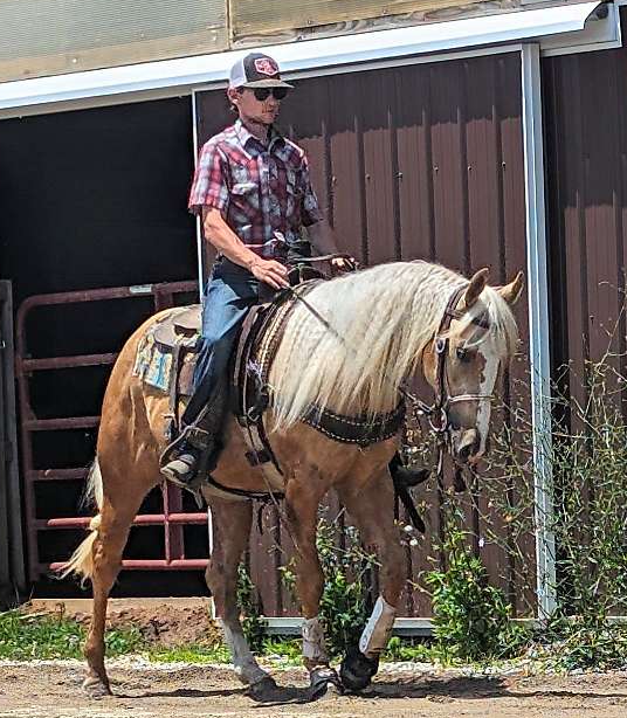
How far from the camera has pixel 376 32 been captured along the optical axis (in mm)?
18635

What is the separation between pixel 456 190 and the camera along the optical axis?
18.1 m

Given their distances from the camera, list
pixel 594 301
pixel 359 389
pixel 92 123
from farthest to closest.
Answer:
1. pixel 92 123
2. pixel 594 301
3. pixel 359 389

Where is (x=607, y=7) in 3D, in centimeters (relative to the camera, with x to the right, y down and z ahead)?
(145, -173, 1724)

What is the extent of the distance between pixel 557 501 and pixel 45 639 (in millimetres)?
4824

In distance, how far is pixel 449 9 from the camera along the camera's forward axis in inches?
717

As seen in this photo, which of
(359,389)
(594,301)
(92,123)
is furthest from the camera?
(92,123)

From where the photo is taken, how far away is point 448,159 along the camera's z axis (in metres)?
18.2

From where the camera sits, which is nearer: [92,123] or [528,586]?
[528,586]

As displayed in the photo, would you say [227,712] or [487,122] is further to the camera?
[487,122]

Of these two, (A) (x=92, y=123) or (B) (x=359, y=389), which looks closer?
(B) (x=359, y=389)

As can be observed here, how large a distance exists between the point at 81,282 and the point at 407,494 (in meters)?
10.2

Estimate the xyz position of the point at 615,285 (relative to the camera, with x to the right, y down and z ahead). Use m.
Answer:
(1.50, -0.36, 17.38)

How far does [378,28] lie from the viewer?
18.7 m

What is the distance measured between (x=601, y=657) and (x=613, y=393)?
1479 millimetres

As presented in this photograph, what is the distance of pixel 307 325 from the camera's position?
1528 centimetres

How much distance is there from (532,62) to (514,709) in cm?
450

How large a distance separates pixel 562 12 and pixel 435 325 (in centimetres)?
343

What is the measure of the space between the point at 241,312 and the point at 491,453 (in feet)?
7.95

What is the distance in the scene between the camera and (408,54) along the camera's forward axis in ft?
59.5

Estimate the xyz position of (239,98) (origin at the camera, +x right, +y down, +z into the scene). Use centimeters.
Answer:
(-34, -118, 1588)

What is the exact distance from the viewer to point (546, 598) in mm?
17344

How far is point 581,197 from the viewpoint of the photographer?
57.7 feet
